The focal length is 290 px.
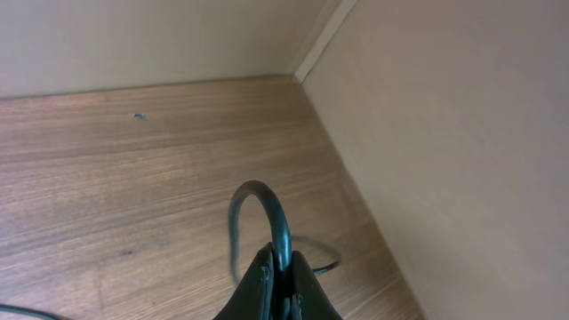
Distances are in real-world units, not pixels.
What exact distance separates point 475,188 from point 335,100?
1.033 feet

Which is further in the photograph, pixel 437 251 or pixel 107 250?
pixel 437 251

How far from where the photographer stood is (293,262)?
0.082 metres

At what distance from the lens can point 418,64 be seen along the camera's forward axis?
0.462 m

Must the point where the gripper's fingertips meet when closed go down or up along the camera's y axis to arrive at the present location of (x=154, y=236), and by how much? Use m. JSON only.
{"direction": "down", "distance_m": 0.079}

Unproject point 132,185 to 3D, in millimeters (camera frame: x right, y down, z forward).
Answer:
(-234, 40, 450)

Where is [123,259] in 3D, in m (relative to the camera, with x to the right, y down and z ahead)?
(-0.222, 0.139, 0.400)

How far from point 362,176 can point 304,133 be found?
0.507 ft

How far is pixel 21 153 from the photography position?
41.1 cm

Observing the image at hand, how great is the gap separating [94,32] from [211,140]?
0.239 m

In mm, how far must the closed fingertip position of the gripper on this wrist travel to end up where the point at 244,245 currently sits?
398

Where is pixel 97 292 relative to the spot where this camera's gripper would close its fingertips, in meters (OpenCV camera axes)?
(-0.240, 0.139, 0.277)

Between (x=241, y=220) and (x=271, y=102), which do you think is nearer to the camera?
(x=241, y=220)

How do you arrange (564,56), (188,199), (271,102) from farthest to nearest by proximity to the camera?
(271,102) > (188,199) > (564,56)

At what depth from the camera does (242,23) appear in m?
0.505

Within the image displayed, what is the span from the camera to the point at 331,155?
25.16 inches

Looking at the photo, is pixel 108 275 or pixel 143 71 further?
pixel 143 71

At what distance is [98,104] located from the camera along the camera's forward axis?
487 mm

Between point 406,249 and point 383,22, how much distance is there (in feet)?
1.379

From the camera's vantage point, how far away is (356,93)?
575mm

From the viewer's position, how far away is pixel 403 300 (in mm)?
542

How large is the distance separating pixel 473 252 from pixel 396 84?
30.2 centimetres

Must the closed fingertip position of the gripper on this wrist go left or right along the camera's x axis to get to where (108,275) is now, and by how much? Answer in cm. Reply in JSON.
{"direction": "left", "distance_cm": 23.4}

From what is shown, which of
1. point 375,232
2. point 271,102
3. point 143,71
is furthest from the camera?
point 271,102

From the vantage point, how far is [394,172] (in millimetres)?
542

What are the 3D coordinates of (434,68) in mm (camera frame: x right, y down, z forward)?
(237, -141, 444)

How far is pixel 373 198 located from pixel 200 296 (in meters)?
0.377
